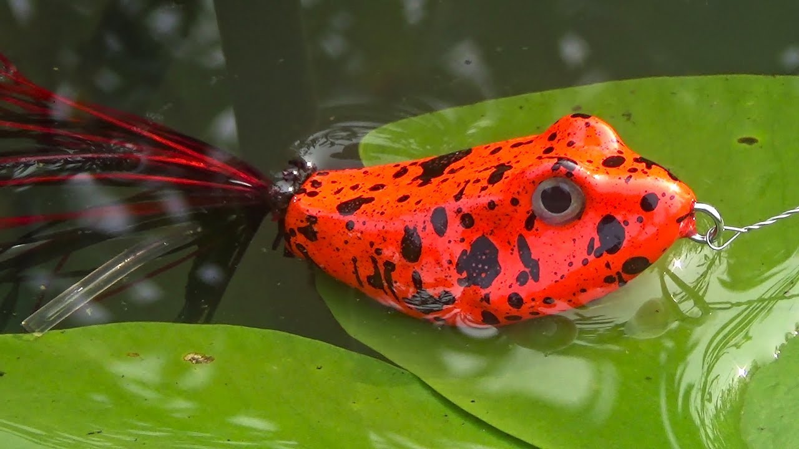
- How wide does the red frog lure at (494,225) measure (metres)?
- That'd be about 0.023 metres.
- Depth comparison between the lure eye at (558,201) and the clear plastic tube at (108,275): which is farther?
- The clear plastic tube lies farther out.
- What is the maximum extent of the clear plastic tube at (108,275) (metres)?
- Estimated 0.031 metres.
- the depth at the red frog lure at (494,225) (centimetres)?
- The red frog lure at (494,225) sits about 11.4 centimetres away.
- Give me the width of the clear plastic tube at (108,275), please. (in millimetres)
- 3 millimetres wide.
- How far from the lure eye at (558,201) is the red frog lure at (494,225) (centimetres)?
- Around 0.9 centimetres.
